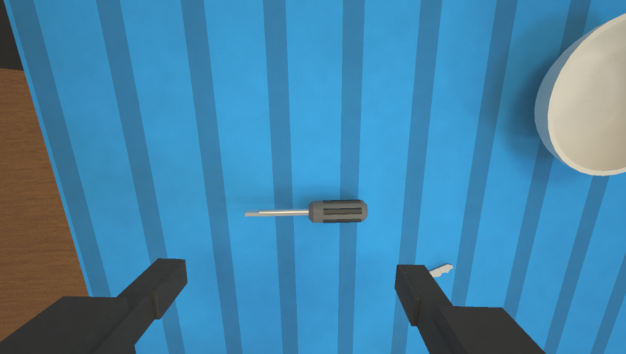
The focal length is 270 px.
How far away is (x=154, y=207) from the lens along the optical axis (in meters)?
0.190

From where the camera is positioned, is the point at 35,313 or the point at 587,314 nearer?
the point at 587,314

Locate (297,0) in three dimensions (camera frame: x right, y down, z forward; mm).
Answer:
(-9, -105, 159)

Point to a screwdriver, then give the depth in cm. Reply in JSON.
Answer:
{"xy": [322, 212], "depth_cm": 18.1}

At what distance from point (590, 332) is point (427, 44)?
29.8cm

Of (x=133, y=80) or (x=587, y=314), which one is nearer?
(x=133, y=80)

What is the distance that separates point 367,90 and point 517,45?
100mm

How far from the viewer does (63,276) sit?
113.6cm

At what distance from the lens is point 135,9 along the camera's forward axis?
156mm

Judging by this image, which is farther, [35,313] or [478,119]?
[35,313]

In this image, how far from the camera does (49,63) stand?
0.161 metres

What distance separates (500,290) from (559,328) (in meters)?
0.077

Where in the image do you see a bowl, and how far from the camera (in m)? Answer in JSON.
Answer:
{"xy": [587, 102], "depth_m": 0.181}

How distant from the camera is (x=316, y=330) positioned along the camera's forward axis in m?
0.227

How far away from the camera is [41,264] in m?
1.115

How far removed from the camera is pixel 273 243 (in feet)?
0.664

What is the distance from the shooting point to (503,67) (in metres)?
0.176

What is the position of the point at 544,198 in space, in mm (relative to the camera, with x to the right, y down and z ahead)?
(176, 17, 204)

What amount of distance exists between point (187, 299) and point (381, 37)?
237mm
